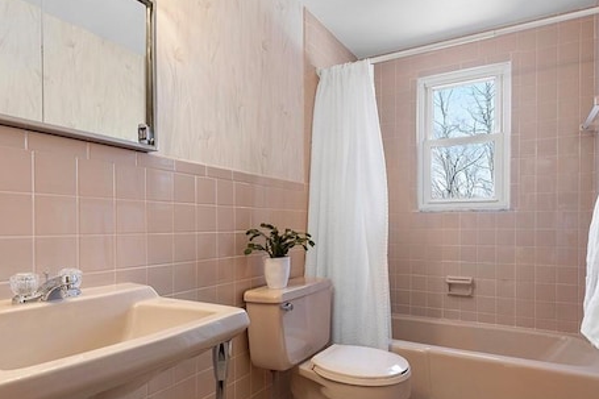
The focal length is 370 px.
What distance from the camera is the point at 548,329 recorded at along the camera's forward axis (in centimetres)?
223

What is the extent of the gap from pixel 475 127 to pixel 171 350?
8.28ft

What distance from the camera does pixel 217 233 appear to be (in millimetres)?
1591

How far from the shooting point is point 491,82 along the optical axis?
2583mm

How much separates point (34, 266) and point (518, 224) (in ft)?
8.33

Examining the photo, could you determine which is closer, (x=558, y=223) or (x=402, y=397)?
(x=402, y=397)

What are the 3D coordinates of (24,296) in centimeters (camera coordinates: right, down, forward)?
(-69, 25, 94)

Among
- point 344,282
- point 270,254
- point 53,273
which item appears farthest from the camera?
point 344,282

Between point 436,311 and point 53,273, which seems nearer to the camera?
point 53,273

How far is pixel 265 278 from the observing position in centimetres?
178

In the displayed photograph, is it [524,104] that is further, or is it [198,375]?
[524,104]

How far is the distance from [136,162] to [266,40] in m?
1.05

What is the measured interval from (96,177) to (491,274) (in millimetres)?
2366

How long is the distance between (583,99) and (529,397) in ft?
5.83

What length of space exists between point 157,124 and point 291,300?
35.7 inches

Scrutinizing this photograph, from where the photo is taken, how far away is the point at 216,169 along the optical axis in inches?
63.2

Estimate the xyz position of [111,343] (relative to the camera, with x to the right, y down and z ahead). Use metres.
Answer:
(-0.54, 0.42, 1.06)

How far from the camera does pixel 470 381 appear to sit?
1.79m

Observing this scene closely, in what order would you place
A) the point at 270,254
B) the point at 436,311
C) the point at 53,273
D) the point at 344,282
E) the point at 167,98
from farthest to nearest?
the point at 436,311 > the point at 344,282 > the point at 270,254 > the point at 167,98 > the point at 53,273

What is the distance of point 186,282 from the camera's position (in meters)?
1.43

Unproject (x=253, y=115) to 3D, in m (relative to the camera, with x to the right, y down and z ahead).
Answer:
(-0.22, -0.40, 1.85)

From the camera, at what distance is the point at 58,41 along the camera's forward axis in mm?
1136

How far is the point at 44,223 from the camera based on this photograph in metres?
1.06
